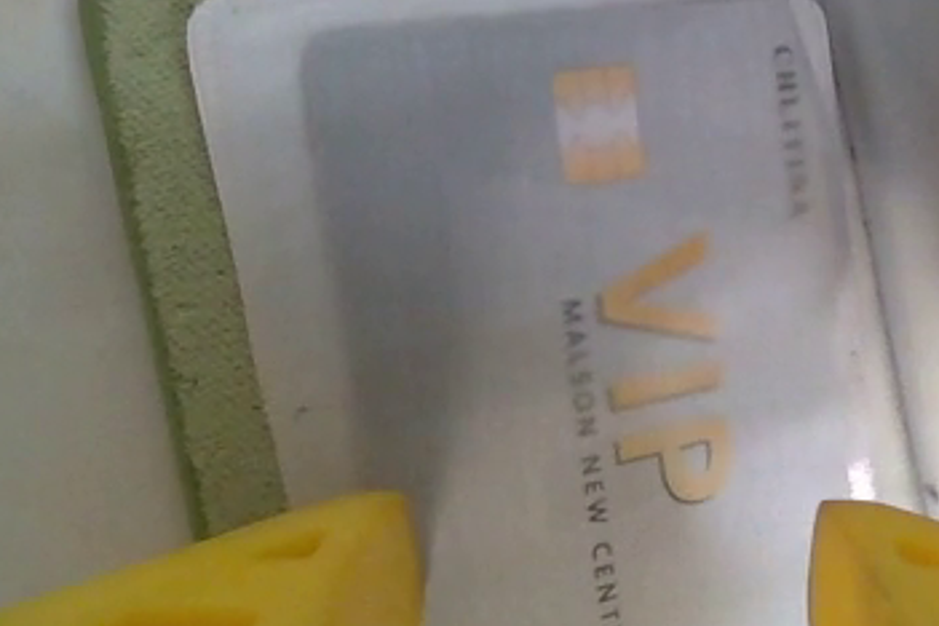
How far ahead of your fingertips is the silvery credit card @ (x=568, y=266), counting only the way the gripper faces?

About 24 millimeters, forward only.

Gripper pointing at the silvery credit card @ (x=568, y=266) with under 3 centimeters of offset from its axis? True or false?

True.

